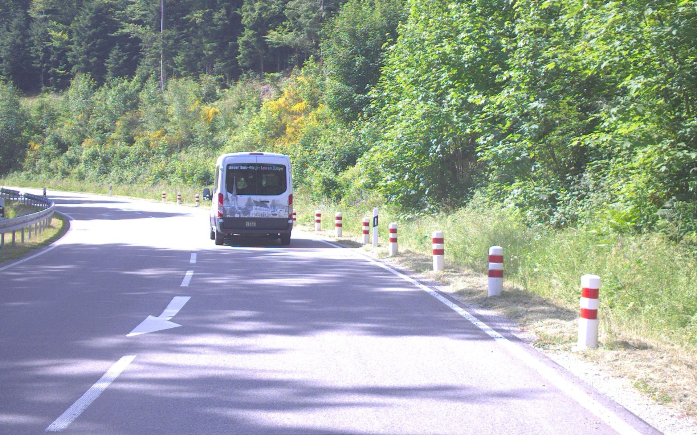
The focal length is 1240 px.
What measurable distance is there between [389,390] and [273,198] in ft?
72.2

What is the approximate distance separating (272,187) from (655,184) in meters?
12.7

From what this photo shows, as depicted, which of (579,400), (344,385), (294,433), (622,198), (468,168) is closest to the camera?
(294,433)

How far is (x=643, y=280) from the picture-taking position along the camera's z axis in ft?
53.4

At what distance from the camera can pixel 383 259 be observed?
27407 mm

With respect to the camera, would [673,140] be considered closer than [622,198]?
Yes

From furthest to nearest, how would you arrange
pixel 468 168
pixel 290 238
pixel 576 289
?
pixel 468 168, pixel 290 238, pixel 576 289

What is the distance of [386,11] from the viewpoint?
2694 inches

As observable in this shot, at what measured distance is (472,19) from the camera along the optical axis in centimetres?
3340

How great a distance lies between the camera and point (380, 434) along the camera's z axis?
8.00 metres

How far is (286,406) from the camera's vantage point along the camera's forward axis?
29.4 feet

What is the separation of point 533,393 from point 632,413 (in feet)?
3.08

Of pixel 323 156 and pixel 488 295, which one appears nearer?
pixel 488 295

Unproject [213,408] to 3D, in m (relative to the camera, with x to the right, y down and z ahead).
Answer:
(-0.95, 1.39, 8.88)

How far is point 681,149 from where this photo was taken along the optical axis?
19.2 m

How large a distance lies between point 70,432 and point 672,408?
14.0 feet

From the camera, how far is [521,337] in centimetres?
1323

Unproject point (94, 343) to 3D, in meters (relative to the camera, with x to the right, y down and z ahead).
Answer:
(-2.52, 1.30, 12.46)

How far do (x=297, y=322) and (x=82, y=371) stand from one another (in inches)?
170

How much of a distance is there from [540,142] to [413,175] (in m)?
8.45

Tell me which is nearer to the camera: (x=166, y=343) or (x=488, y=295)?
(x=166, y=343)

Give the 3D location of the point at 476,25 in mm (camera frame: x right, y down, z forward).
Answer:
(3238, -4641, 30961)

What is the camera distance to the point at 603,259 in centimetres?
1865
